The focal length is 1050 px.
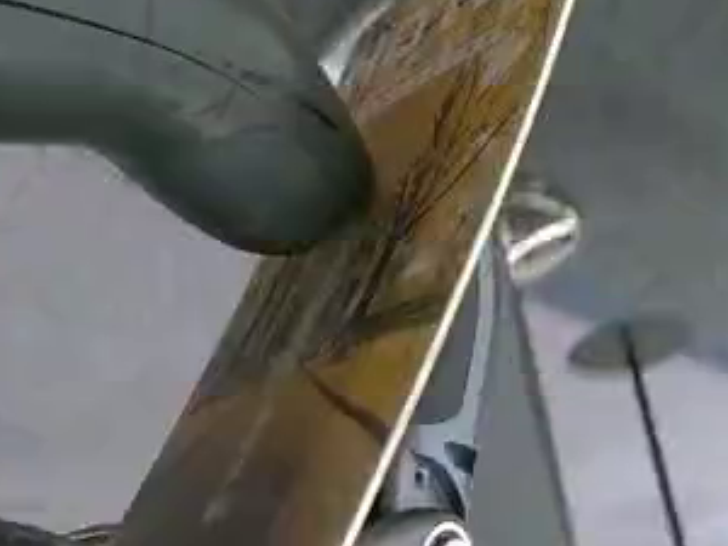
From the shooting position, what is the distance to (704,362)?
261.4 cm

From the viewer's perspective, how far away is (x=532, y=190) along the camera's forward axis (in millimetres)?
1840

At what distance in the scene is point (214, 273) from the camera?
192.9 cm

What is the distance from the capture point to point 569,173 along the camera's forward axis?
1807 millimetres

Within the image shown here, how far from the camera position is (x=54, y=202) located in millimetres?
1673

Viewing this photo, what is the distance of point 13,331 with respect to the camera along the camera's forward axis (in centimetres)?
200.2

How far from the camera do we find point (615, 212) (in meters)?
1.932

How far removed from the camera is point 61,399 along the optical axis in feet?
7.552

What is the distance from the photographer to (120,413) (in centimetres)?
241.5
